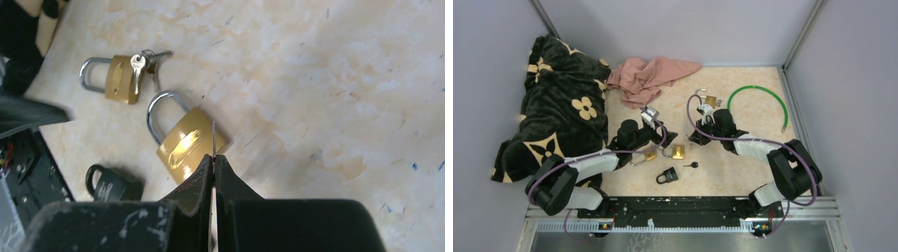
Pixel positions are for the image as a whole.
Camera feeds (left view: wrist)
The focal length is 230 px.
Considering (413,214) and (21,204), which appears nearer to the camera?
(413,214)

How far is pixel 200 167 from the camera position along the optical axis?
11.7cm

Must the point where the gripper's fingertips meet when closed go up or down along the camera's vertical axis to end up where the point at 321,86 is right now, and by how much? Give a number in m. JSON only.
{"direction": "up", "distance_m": 0.054}

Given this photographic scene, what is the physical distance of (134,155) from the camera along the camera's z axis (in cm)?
27.0

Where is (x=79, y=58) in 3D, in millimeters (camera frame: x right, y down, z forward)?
(-215, -104, 337)

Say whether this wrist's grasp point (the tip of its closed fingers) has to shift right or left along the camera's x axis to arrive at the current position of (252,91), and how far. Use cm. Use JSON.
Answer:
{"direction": "right", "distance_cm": 3.1}

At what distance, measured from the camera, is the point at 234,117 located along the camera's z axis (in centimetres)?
21.5

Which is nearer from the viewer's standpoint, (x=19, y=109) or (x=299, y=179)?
(x=19, y=109)

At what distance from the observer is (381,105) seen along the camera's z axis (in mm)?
164

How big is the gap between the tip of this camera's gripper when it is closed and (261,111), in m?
0.076

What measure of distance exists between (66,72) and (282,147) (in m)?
0.346

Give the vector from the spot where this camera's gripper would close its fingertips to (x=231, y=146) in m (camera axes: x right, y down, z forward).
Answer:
(0.012, -0.002, 0.065)

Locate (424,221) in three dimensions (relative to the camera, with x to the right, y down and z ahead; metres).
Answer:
(0.133, 0.062, 0.148)

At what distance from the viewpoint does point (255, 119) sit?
20.6 centimetres

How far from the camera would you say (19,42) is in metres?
0.351

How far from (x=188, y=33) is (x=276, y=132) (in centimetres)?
14.6

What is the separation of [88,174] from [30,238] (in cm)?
29.7

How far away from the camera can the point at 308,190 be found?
18.1 centimetres

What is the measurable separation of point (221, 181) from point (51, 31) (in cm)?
42.7

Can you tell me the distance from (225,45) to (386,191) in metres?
0.183

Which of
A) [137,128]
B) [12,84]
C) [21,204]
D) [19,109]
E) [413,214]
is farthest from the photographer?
[12,84]

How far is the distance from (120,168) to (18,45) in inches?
10.86

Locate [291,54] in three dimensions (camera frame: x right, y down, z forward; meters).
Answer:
(0.060, -0.063, 0.196)

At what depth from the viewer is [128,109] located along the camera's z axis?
0.280 meters

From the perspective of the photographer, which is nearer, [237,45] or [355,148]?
[355,148]

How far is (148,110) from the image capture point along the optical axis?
0.258 m

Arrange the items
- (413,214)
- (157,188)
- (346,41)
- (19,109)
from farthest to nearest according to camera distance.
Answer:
(157,188), (346,41), (413,214), (19,109)
